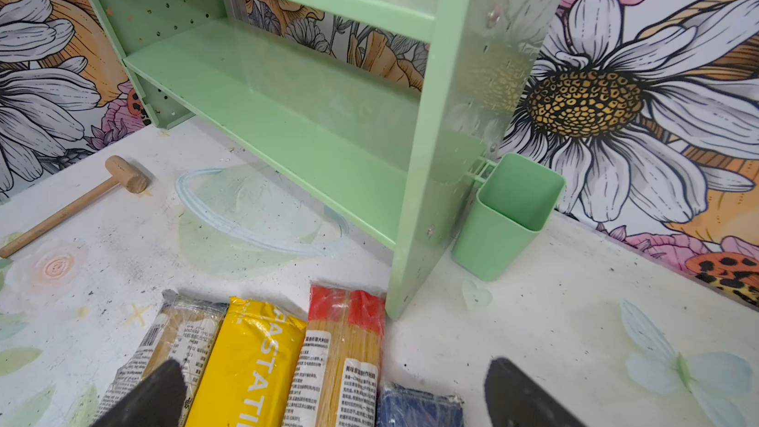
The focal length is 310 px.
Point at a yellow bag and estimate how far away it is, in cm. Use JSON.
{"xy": [238, 410], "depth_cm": 25.2}
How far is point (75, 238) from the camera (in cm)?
40.9
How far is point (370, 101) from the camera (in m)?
0.365
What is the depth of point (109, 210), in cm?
43.7
